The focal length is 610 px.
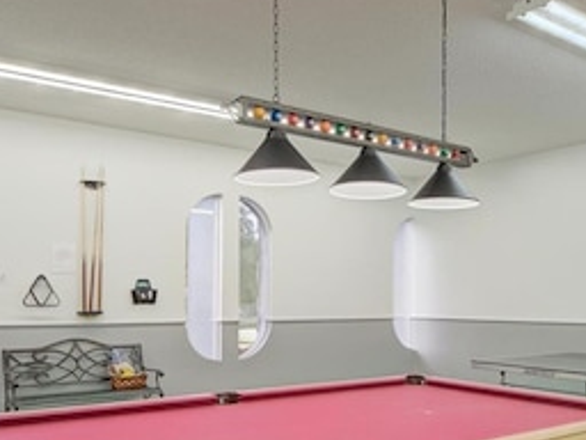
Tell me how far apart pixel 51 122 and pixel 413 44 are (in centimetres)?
334

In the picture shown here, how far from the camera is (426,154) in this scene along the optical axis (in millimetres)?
3469

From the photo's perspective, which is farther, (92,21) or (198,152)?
(198,152)

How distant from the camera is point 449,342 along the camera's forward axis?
7.46m

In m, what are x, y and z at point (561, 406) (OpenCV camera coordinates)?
(1.24, 0.86, 2.73)

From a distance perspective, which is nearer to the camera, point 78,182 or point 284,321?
point 78,182

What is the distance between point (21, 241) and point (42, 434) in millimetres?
3467

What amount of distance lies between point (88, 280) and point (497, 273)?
14.7 feet

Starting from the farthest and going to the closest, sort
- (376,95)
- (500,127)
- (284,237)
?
(284,237)
(500,127)
(376,95)

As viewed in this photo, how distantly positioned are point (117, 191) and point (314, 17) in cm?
296

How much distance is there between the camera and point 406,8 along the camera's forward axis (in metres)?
3.59

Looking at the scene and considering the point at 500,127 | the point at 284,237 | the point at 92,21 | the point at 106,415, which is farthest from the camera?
the point at 284,237

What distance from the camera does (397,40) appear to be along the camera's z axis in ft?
13.1

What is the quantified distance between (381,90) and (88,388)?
3506 mm

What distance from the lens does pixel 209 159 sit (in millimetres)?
6509

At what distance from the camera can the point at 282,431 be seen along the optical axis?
2.29m

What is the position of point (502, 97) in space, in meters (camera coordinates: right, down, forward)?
(1.65, -0.93, 5.04)

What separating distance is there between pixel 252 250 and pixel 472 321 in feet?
9.02

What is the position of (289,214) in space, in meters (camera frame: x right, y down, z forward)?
(-0.04, -0.02, 7.07)

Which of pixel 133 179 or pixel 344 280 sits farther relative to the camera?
pixel 344 280

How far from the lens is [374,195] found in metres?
3.32

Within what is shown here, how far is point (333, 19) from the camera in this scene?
3.74 meters

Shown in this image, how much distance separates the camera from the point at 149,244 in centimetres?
601
